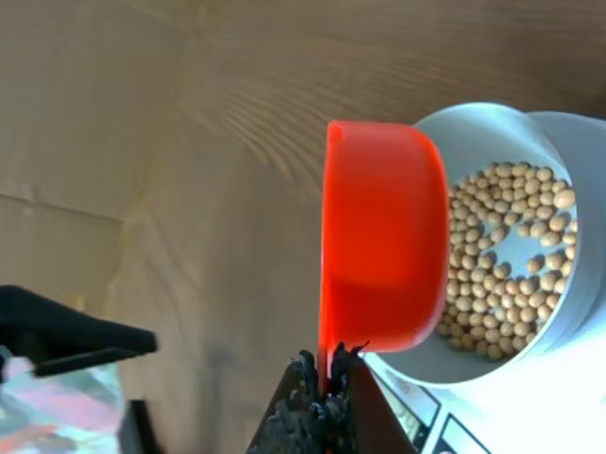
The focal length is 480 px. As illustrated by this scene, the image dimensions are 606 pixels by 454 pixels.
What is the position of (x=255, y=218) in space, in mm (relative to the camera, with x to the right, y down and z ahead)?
(-51, -9, 519)

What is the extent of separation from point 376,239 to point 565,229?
134 millimetres

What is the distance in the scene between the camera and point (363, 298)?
0.100 m

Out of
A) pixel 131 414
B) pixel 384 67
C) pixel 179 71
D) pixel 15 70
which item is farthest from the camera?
pixel 179 71

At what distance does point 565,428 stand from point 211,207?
0.497 metres

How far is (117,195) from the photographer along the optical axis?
3.001 ft

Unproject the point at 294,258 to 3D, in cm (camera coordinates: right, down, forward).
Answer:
(-0.8, 2.9, 44.1)

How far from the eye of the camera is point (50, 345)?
253 mm

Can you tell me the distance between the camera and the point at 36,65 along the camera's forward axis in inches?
30.82

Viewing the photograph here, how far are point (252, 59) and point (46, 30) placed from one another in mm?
391

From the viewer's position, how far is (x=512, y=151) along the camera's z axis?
209 mm

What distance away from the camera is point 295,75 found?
1.699 feet

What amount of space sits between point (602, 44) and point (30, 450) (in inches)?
49.51

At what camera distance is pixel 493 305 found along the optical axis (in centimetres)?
21.6

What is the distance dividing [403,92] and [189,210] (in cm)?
41.1

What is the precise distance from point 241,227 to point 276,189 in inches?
2.96

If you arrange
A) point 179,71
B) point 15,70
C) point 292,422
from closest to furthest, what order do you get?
point 292,422 < point 15,70 < point 179,71

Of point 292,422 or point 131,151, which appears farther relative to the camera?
point 131,151

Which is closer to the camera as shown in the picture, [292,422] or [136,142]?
[292,422]

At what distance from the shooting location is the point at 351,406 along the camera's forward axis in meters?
0.071

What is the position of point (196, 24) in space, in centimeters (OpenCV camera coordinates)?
(-19.1, -36.6, 86.4)

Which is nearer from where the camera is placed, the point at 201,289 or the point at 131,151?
the point at 201,289

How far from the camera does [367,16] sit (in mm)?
430
